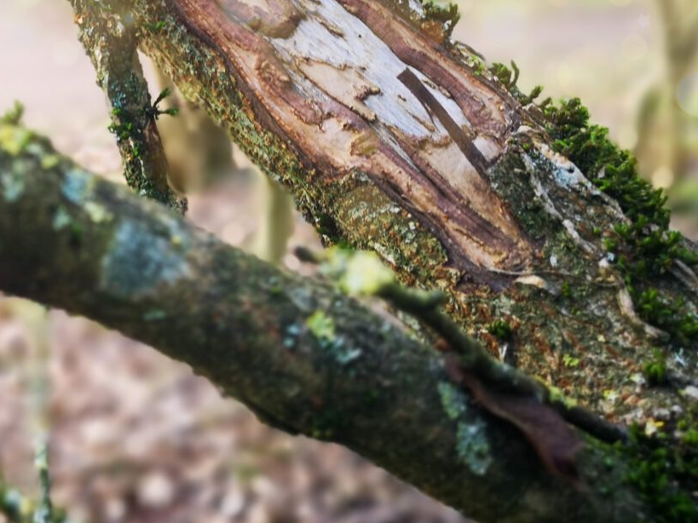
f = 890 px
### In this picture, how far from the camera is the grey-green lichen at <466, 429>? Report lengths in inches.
Around 11.7 inches

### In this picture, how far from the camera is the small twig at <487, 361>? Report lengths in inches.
Around 11.6 inches

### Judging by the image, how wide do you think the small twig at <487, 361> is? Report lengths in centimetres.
Around 0.8 centimetres

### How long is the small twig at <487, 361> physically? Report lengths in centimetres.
Around 9.6 centimetres

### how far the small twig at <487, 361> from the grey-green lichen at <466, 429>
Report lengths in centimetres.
Around 2.4 centimetres

